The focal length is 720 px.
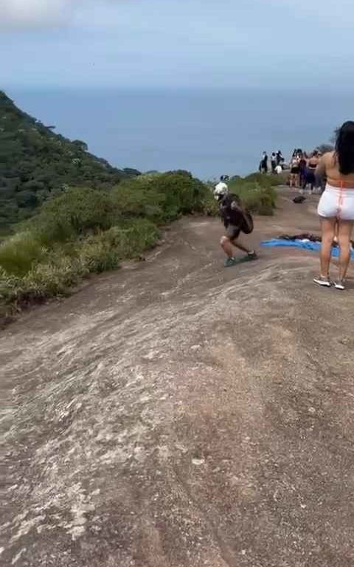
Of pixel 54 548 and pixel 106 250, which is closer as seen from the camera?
pixel 54 548

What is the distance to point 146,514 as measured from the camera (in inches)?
152

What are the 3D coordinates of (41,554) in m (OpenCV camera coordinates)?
(-0.69, 1.38, 3.68)

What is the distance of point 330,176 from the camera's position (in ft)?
22.9

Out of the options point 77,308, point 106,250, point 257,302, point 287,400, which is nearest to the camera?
point 287,400

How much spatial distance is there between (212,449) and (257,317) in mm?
1971

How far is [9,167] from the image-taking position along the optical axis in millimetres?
56562

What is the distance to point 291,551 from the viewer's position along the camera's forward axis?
144 inches

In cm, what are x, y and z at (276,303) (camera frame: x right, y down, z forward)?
(89, 18, 651)

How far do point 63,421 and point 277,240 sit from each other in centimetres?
797

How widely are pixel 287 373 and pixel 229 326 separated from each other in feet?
2.86

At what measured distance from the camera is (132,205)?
49.9 feet

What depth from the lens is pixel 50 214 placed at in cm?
1388

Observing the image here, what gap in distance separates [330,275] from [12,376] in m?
3.55

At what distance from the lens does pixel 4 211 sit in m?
43.4

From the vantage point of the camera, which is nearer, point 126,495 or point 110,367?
point 126,495

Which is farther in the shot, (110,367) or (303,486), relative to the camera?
(110,367)

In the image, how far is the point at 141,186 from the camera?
55.3 feet

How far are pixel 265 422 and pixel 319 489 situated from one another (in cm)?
66

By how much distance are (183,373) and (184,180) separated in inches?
495

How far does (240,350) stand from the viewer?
18.1 ft

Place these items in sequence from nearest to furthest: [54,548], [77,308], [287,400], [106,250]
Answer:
[54,548] < [287,400] < [77,308] < [106,250]

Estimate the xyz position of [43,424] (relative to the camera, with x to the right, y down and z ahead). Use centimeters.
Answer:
(-98, 103, 530)
